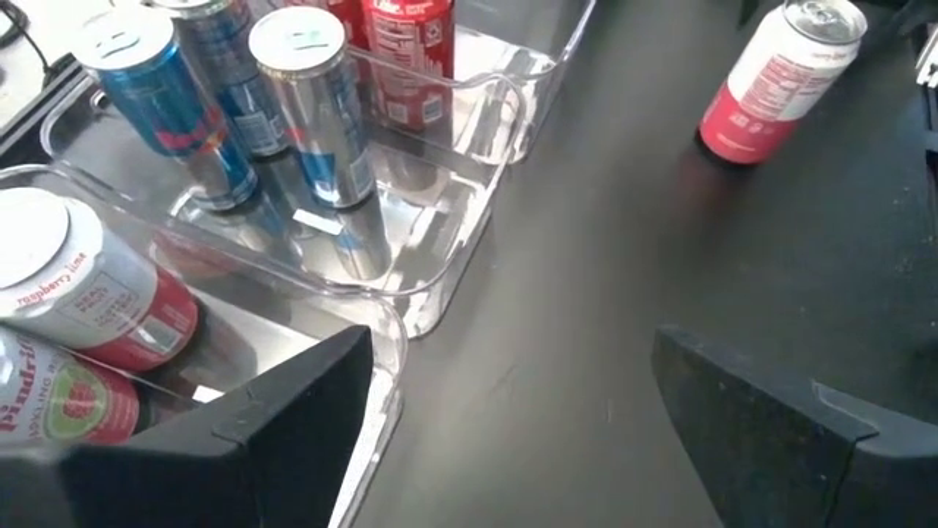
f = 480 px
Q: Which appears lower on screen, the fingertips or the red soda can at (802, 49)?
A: The fingertips.
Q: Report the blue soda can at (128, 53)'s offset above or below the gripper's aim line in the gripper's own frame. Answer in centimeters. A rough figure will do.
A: Up: 8 cm.
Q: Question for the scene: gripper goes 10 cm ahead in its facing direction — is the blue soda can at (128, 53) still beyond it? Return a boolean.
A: True
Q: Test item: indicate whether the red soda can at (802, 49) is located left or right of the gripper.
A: Right.
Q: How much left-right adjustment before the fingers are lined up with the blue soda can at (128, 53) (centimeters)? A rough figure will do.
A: Left: 20 cm.
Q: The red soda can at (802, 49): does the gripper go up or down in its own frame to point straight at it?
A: Up.
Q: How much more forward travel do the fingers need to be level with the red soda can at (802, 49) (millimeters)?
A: 250 mm.
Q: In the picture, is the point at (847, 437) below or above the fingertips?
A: Below.
